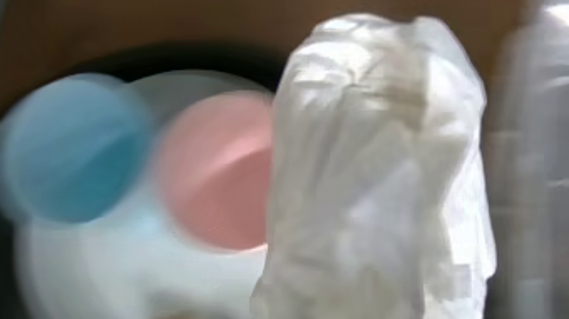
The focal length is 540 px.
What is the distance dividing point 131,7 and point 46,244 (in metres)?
0.17

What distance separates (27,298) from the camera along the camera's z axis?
1.147ft

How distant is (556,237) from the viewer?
0.30 meters

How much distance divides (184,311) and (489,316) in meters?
0.18

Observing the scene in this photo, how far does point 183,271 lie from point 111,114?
107 millimetres

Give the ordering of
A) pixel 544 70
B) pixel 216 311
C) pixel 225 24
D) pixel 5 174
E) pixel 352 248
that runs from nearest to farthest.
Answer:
1. pixel 352 248
2. pixel 544 70
3. pixel 5 174
4. pixel 216 311
5. pixel 225 24

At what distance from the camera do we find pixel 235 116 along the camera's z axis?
0.856 feet

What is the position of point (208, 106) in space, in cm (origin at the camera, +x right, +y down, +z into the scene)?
(-3.5, -2.5, 26.3)

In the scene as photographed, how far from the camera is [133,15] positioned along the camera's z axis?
0.40 meters

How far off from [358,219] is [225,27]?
29.5cm

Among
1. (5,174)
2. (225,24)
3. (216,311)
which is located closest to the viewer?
(5,174)

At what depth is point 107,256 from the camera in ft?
1.14

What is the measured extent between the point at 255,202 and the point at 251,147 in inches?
1.06

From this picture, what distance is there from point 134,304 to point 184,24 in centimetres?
19.2

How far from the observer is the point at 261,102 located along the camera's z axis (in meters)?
0.26

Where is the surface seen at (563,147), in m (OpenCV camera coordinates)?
(0.166, -0.007, 0.312)

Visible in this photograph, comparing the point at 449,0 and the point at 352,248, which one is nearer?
the point at 352,248

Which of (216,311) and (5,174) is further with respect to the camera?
(216,311)

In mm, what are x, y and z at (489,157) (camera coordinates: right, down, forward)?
(124, -1, 320)

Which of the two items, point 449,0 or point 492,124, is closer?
point 492,124

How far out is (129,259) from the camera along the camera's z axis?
34.4 cm

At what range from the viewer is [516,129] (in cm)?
31.9

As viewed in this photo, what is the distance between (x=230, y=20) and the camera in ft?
1.26
